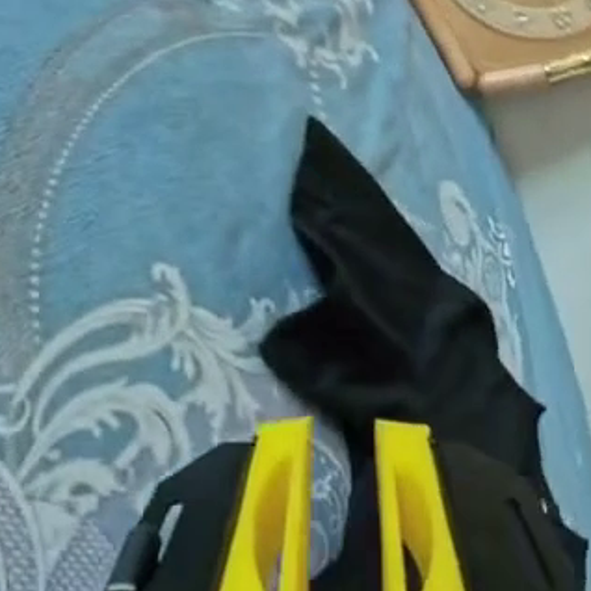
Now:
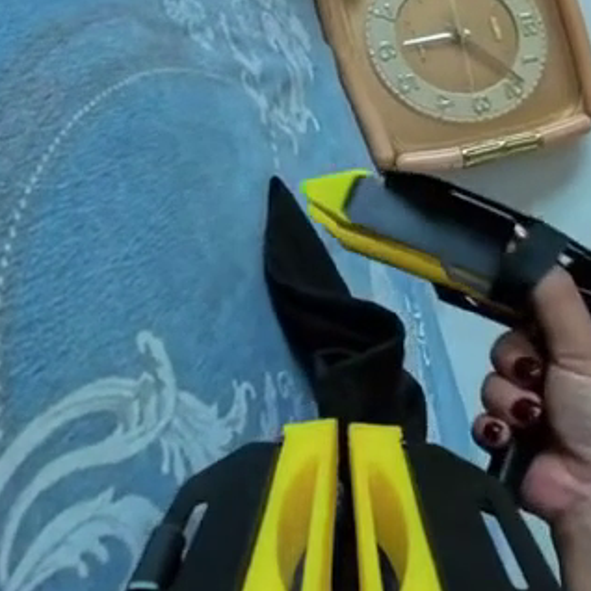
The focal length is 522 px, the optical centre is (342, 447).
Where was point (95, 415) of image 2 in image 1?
[113, 326]
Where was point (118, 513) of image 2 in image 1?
[130, 396]
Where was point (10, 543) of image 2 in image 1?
[42, 410]
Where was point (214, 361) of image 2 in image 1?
[231, 282]
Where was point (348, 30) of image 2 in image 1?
out of view
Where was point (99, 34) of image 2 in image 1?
[115, 29]
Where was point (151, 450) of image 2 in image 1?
[163, 351]
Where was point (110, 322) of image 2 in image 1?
[129, 258]
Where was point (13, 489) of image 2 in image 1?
[46, 375]
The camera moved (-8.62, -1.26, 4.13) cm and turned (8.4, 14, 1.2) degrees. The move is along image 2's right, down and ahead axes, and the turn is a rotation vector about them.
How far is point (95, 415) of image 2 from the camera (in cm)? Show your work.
In image 1: (113, 326)
Lens distortion: too large to triangulate
Depth by eye ≈ 17.9 cm
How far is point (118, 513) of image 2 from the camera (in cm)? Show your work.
In image 1: (130, 396)
Lens distortion: too large to triangulate
Depth by eye ≈ 18.0 cm
